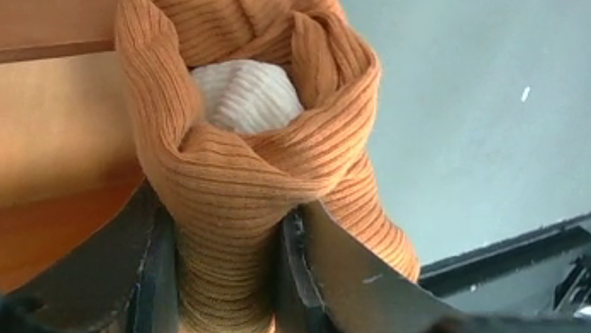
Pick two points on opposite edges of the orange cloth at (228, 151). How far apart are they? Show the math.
Physical size ≈ 4.0 cm
Endpoints: (145, 171), (373, 117)
Size in the image = √((373 - 145)² + (171 - 117)²) = 234 px
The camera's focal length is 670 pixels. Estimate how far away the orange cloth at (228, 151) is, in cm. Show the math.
Distance from the camera = focal length · physical size / size in the image = 670 · 4.0 / 234 = 11.5 cm
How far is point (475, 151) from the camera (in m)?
0.33
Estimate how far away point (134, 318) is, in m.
0.08
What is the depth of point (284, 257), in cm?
10.1
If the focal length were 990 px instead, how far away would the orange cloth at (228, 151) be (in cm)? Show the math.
Distance from the camera = focal length · physical size / size in the image = 990 · 4.0 / 234 = 16.9 cm
